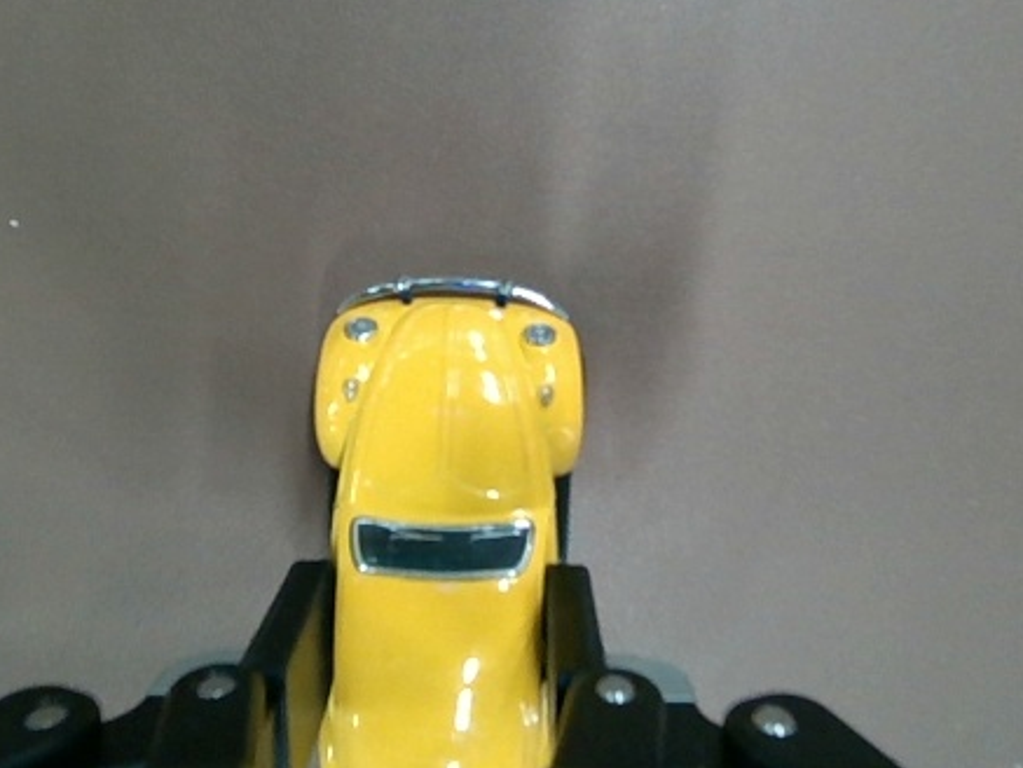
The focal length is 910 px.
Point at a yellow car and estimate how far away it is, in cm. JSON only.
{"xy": [448, 378], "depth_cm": 14.4}
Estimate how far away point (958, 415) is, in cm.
17.7
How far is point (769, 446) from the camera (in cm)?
17.6
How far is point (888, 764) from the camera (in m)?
0.10
